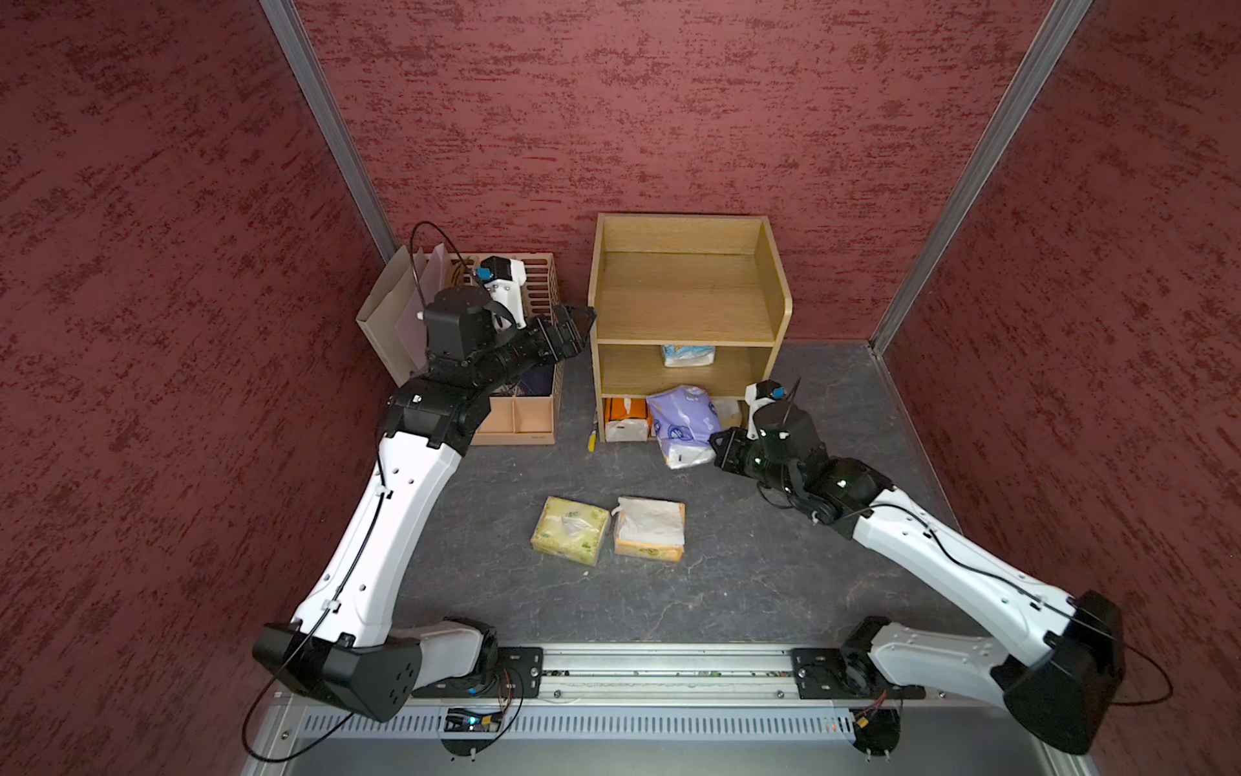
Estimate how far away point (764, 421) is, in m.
0.58
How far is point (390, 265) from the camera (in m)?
0.94
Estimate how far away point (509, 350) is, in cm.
55.8
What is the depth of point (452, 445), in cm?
46.5
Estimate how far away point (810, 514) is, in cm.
54.0
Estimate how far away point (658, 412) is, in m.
0.83
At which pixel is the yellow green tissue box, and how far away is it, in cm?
(561, 524), 85.6 cm
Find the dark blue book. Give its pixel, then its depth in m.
(541, 385), 1.041 m
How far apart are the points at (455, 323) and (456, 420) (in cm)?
9.6
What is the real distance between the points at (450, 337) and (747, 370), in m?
0.64
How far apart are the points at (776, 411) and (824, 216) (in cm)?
60.0
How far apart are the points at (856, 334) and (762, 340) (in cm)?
60.4
